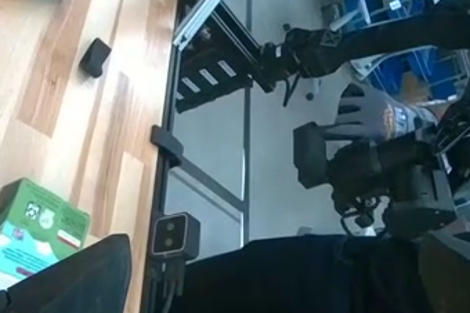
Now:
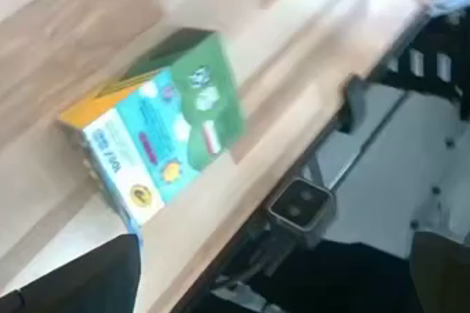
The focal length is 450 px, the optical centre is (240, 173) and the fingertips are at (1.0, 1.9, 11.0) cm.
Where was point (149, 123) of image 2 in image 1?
[18, 259]
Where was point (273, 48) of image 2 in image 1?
[77, 154]
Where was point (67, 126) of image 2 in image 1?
out of view
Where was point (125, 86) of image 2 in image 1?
out of view
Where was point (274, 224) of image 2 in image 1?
[165, 259]
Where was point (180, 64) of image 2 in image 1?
[13, 212]
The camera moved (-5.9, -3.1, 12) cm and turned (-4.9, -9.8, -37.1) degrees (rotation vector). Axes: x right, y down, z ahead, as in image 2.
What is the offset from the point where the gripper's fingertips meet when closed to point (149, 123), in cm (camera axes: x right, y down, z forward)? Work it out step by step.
Same point in image 1: (18, 259)
Lens distortion: too large to triangulate
Depth ≈ 24.0 cm
Right of the camera = (x - centre x) · depth / focal length = (149 - 240) · 24.0 / 450 = -4.9 cm
Down from the camera = (y - centre y) · depth / focal length = (123 - 173) · 24.0 / 450 = -2.7 cm
From the fingertips = (right, down, depth) - fingertips = (-4.9, -2.7, 24.0) - (1.0, 1.9, 11.0) = (-5.9, -4.6, 13.0) cm
Between the fingers? no
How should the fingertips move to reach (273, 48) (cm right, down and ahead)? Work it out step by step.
Same point in image 1: (77, 154)
Lens distortion: small
With the camera's turn undone = (77, 154) rotated by (4.9, 9.8, 37.1) degrees = (207, 50)
Shift in x = 207 - 273 = -66 px
Pixels from centre = 207 - 240 = -33 px
Depth = (focal length · move right - pixels from centre · move ahead) / shift = (450 · (-5.9) - (-33) · 12) / (-66) = (-2655 - (-396)) / (-66) = -2259 / (-66) = 34.2 cm
Right of the camera = (x - centre x) · depth / focal length = (273 - 240) · 34.2 / 450 = 2.5 cm
Down from the camera = (y - centre y) · depth / focal length = (48 - 173) · 34.2 / 450 = -9.5 cm
From the fingertips = (right, down, depth) - fingertips = (2.5, -9.5, 34.2) - (1.0, 1.9, 11.0) = (1.5, -11.4, 23.2) cm
Between the fingers? no
